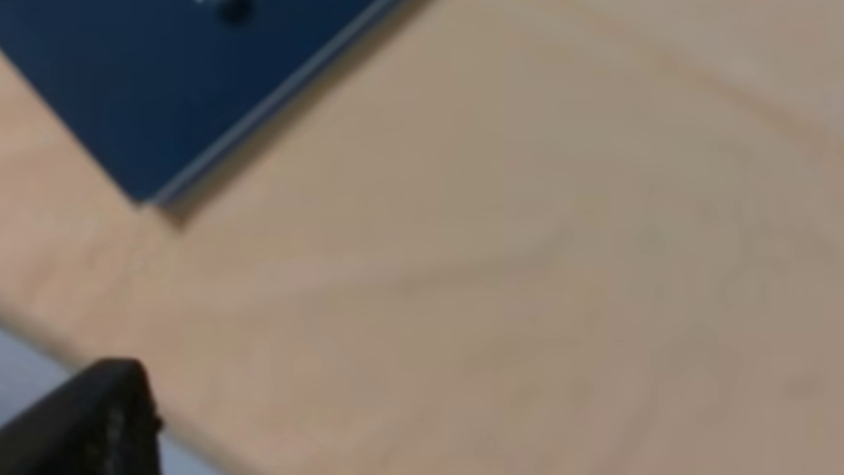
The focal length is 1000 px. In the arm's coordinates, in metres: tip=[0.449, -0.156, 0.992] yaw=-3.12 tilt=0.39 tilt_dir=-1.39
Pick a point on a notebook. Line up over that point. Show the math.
Notebook: at (206, 0)
Where the gripper would land: (556, 249)
Error right in the picture ≈ -0.127 m
Error up in the picture ≈ 0.092 m
Picture right, in the arm's axes = (cos(yaw), sin(yaw)) = (cos(-3.12), sin(-3.12)) = (-1.000, -0.022)
Picture up, in the arm's axes = (-sin(yaw), cos(yaw)) = (0.022, -1.000)
Move = error right × picture right + error up × picture up = -0.127 × (-1.000, -0.022) + 0.092 × (0.022, -1.000) = (0.129, -0.089) m
Target = tip + move = (0.449, -0.156) + (0.129, -0.089) = (0.578, -0.245) m
Distance to move = √(0.129² + (-0.089)²) = 0.157 m
Lined up to begin with (within 0.02 m)? 0.157 ≥ 0.02, so no
